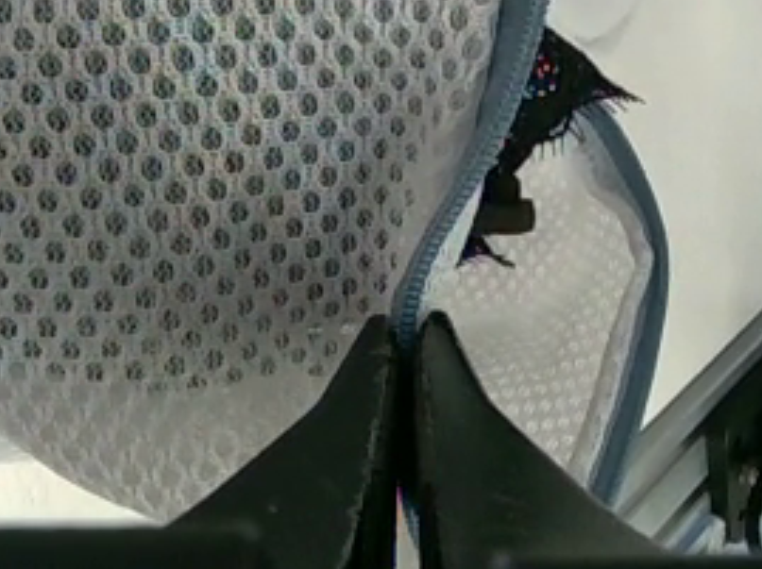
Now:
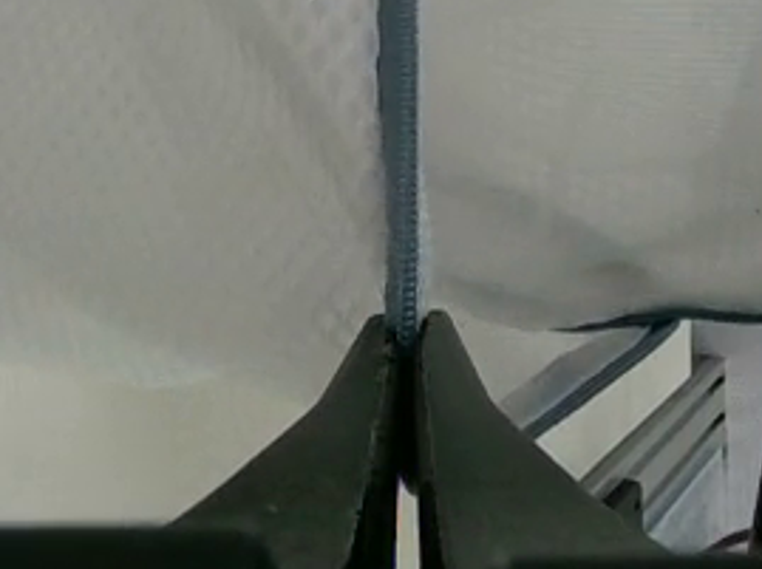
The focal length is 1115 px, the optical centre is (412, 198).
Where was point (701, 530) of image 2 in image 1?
out of view
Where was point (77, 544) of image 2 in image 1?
on the gripper
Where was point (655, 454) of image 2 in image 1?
out of view
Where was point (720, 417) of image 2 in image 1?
out of view
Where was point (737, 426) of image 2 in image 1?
out of view
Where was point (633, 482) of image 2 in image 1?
out of view
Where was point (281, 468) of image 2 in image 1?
on the gripper
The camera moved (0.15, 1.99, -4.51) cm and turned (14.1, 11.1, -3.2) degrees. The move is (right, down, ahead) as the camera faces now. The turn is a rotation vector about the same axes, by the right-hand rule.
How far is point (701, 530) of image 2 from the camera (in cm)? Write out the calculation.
Match in image 1: out of view, so can't triangulate
Depth by eye ≈ 80.7 cm
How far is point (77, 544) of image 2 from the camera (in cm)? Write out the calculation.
Match in image 1: it moves with the camera, so can't triangulate
Depth by eye ≈ 3.5 cm
